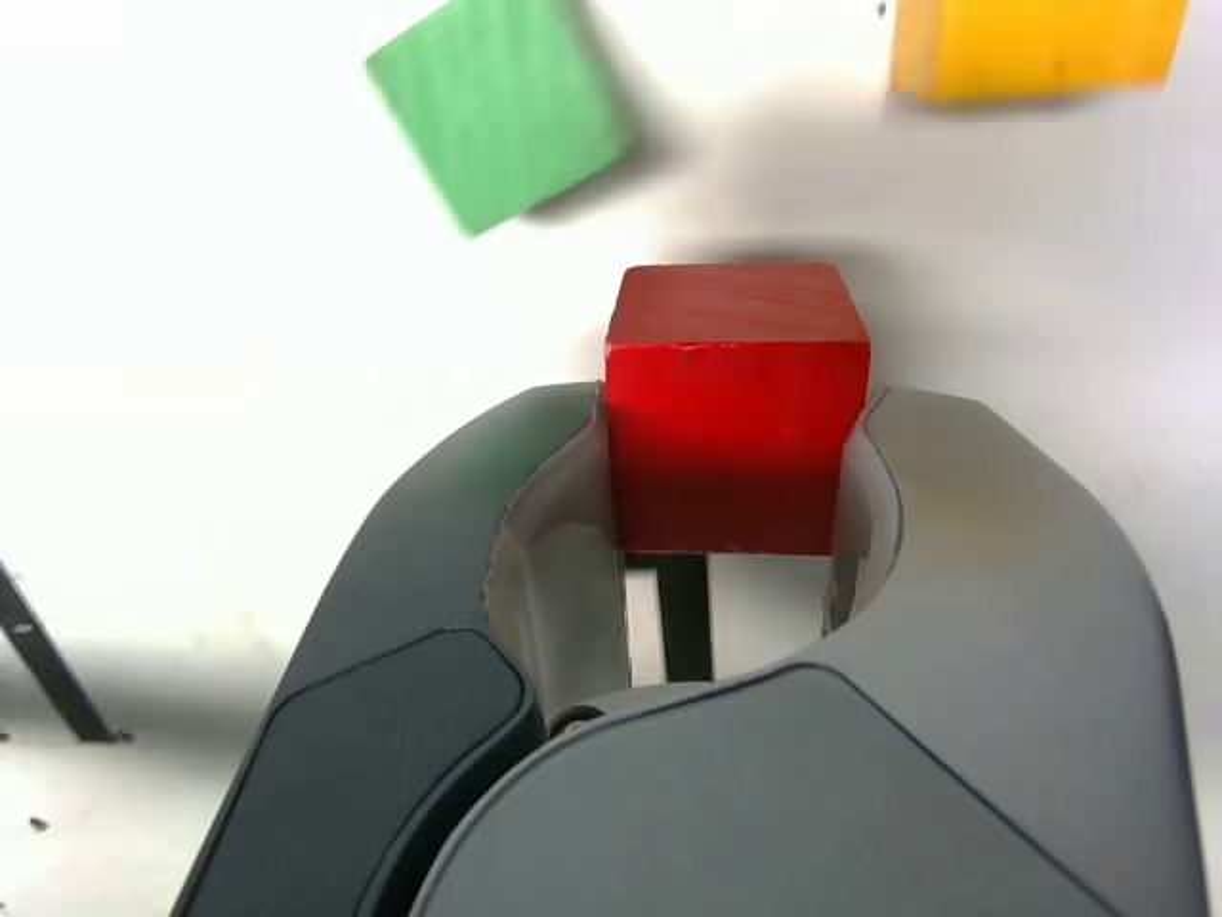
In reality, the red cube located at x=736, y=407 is 4 centimeters wide.
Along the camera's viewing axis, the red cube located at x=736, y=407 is 11 centimeters out.
